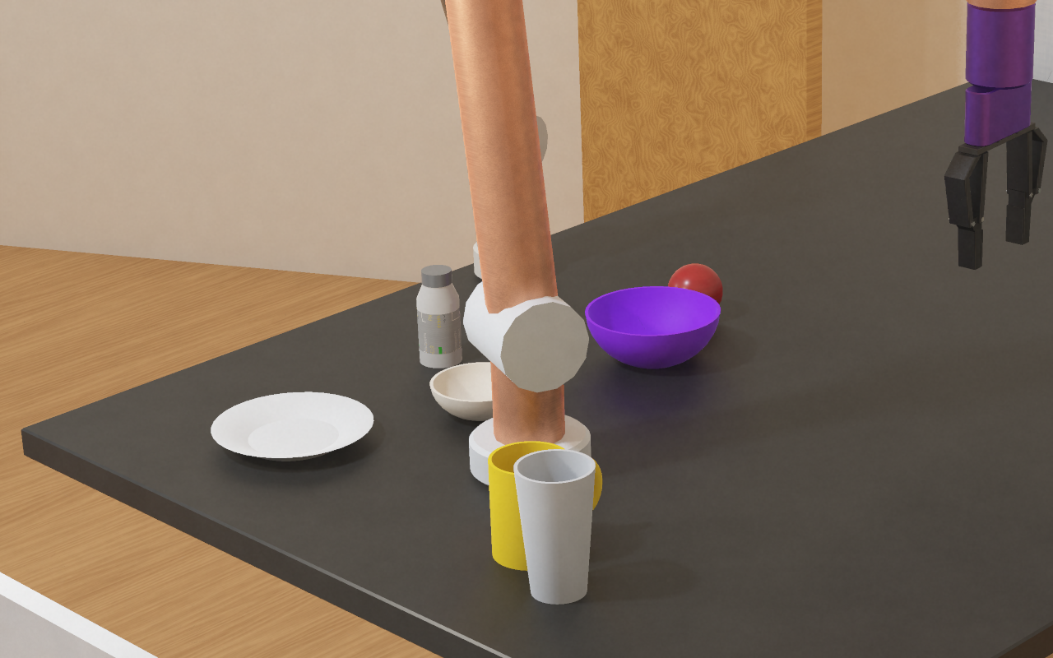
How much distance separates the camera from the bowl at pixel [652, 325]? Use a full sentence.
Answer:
Measured from the camera, the bowl at pixel [652, 325] is 8.7 feet away.
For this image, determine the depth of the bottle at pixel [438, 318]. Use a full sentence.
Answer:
The distance between the lens and the bottle at pixel [438, 318] is 8.5 feet.
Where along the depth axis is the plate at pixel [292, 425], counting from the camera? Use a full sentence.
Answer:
From where the picture was taken, the plate at pixel [292, 425] is about 8.1 feet away.
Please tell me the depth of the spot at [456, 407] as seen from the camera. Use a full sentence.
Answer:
Looking through the camera, the spot at [456, 407] is about 8.1 feet away.
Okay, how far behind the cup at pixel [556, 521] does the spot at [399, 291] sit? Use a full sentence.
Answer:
The depth of the spot at [399, 291] exceeds that of the cup at pixel [556, 521] by 2.3 feet.
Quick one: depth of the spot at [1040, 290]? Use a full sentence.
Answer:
The scene depth at the spot at [1040, 290] is 9.0 feet.
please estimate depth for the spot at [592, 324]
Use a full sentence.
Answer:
In camera coordinates, the spot at [592, 324] has a depth of 8.4 feet.
